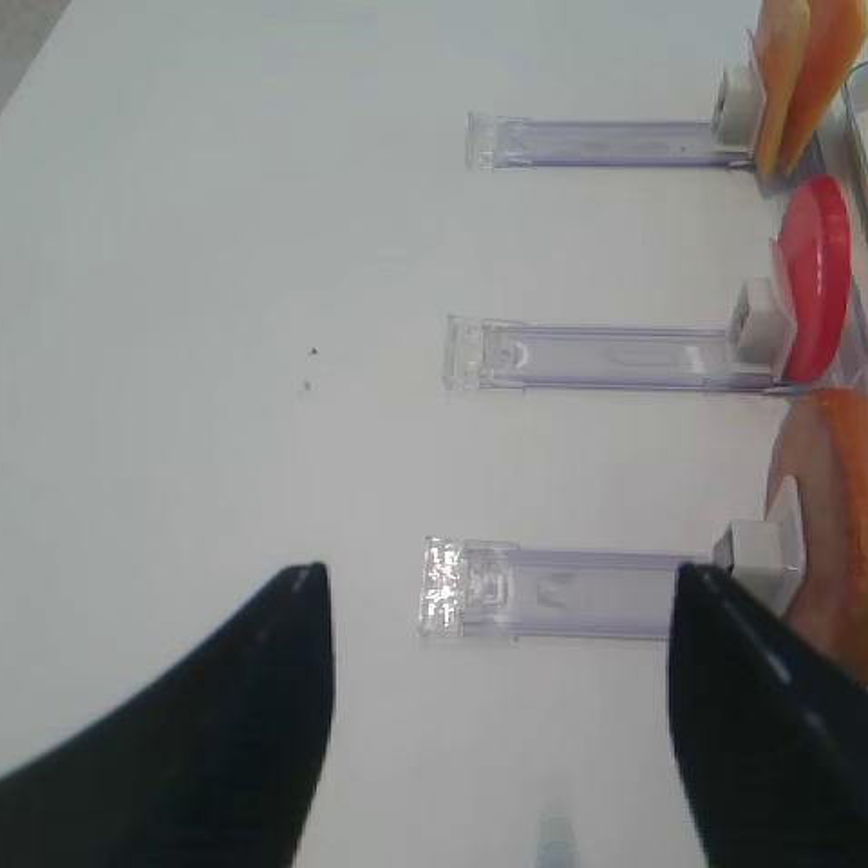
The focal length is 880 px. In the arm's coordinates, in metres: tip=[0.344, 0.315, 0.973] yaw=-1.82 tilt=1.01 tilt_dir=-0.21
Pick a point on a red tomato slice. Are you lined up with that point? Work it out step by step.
Red tomato slice: pixel (816, 226)
Spot straight below the gripper: (536, 863)
Gap right in the image ≈ 0.114 m
Gap up in the image ≈ 0.200 m
Image right, in the arm's axes = (cos(yaw), sin(yaw)) = (cos(-1.82), sin(-1.82)) = (-0.247, -0.969)
Image up, in the arm's axes = (-sin(yaw), cos(yaw)) = (0.969, -0.247)
Move = gap right * image right + gap up * image up = 0.114 * (-0.247, -0.969) + 0.200 * (0.969, -0.247) = (0.166, -0.160) m
Goal = tip + move = (0.344, 0.315) + (0.166, -0.160) = (0.510, 0.155) m
Length of the move = sqrt(0.166^2 + (-0.160)^2) = 0.231 m
Lined up (within 0.02 m)? 0.231 >= 0.02, so no
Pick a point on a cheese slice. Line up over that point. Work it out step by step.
Cheese slice: pixel (838, 46)
Spot straight below the gripper: (536, 863)
Gap right in the image ≈ 0.151 m
Gap up in the image ≈ 0.320 m
Image right, in the arm's axes = (cos(yaw), sin(yaw)) = (cos(-1.82), sin(-1.82)) = (-0.247, -0.969)
Image up, in the arm's axes = (-sin(yaw), cos(yaw)) = (0.969, -0.247)
Move = gap right * image right + gap up * image up = 0.151 * (-0.247, -0.969) + 0.320 * (0.969, -0.247) = (0.273, -0.225) m
Goal = tip + move = (0.344, 0.315) + (0.273, -0.225) = (0.617, 0.090) m
Length of the move = sqrt(0.273^2 + (-0.225)^2) = 0.354 m
Lined up already (within 0.02 m)? 0.354 >= 0.02, so no
